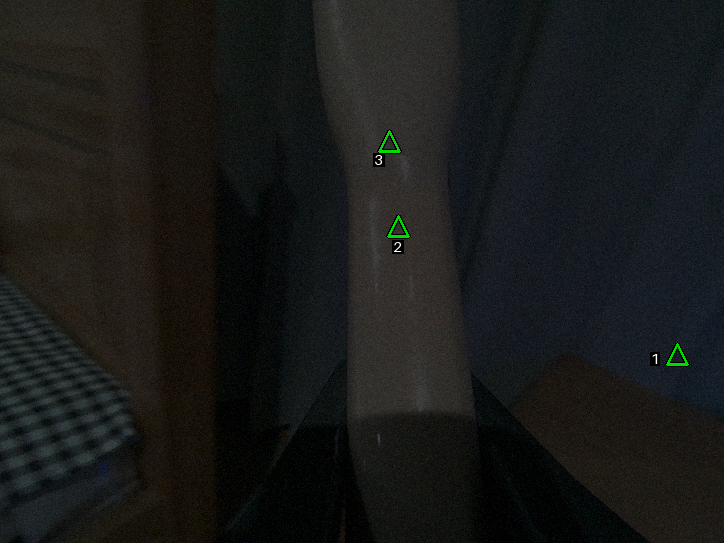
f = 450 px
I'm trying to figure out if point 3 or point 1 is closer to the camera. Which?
Point 3.
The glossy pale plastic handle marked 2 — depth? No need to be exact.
0.09 metres.
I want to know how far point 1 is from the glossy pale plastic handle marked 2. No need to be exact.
0.69 metres.
